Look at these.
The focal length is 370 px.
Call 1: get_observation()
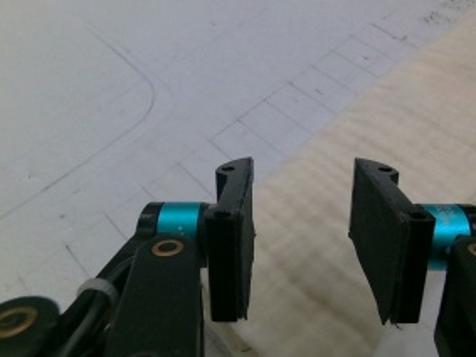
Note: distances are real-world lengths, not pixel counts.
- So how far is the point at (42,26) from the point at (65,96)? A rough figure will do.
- 7 centimetres
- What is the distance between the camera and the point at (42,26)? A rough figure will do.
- 24 centimetres
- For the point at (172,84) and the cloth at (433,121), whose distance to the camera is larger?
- the point at (172,84)
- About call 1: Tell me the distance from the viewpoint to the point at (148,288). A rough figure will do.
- 6 centimetres
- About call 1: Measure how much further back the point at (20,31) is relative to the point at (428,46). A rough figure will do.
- 4 centimetres
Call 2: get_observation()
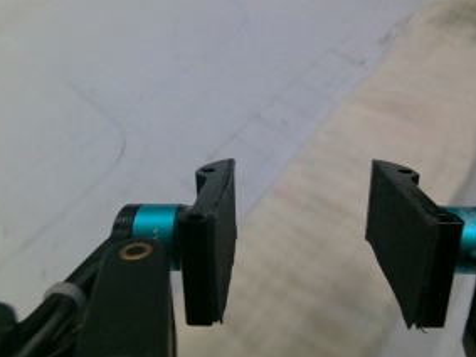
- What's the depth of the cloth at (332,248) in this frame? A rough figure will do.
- 17 centimetres
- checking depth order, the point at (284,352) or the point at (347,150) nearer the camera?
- the point at (284,352)
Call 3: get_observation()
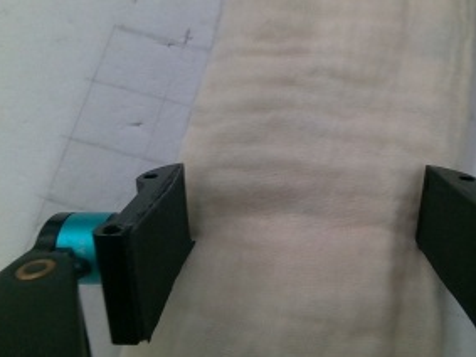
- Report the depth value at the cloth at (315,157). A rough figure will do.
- 9 centimetres
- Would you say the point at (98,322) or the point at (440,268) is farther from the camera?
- the point at (98,322)
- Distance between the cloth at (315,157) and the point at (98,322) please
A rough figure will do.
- 7 centimetres
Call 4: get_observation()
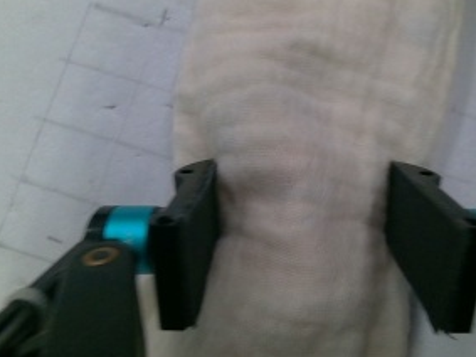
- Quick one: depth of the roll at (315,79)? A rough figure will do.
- 9 centimetres
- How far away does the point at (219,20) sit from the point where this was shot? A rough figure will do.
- 9 centimetres
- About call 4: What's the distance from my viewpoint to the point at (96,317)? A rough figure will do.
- 5 centimetres
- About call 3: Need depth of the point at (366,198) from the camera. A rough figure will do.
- 9 centimetres
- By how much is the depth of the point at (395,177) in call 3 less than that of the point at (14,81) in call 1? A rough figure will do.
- 13 centimetres
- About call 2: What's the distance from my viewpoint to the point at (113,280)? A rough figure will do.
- 6 centimetres
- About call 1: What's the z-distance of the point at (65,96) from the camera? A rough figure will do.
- 21 centimetres
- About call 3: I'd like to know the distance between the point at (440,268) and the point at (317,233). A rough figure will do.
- 3 centimetres
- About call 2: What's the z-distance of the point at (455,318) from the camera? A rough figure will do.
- 15 centimetres
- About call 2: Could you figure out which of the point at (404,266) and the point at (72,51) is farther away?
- the point at (72,51)
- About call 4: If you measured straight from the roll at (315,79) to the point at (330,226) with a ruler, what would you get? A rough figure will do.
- 3 centimetres
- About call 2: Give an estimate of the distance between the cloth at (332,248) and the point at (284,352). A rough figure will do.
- 5 centimetres
